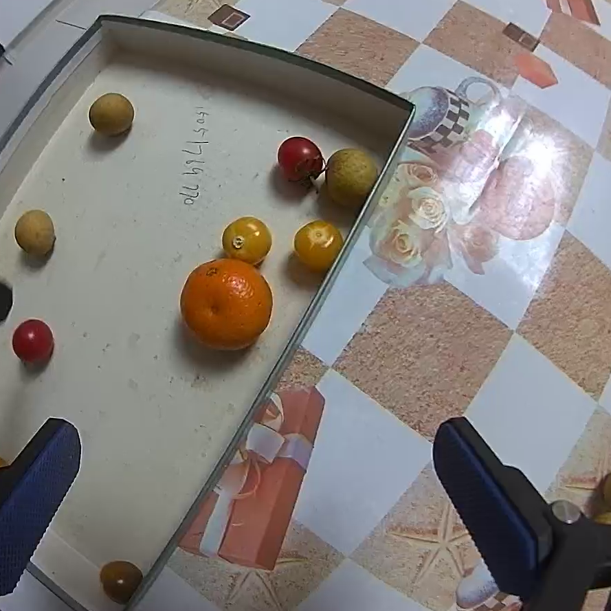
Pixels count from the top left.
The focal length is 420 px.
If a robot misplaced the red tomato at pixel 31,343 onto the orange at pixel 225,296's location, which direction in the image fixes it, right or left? left
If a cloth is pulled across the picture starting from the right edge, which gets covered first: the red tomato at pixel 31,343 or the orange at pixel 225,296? the orange
